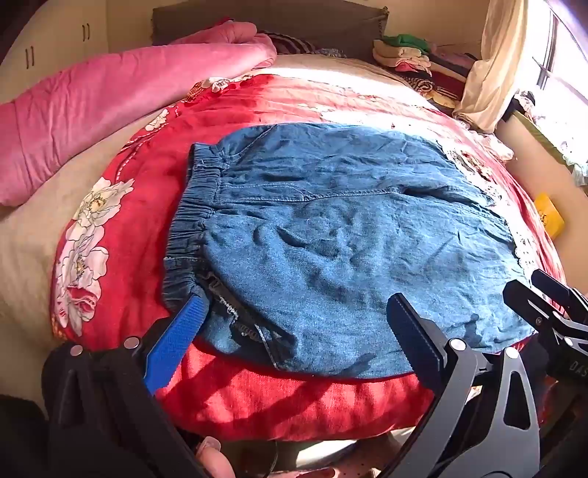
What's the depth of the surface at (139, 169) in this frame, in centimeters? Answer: roughly 25.8 centimeters
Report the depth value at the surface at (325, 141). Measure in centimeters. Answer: roughly 30.4 centimeters
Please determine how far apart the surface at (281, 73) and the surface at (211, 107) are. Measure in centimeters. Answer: roughly 47.5 centimeters
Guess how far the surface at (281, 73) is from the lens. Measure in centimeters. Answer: roughly 69.1 centimeters
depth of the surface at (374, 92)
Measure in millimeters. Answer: roughly 602 millimeters
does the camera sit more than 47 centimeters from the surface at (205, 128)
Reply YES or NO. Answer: NO
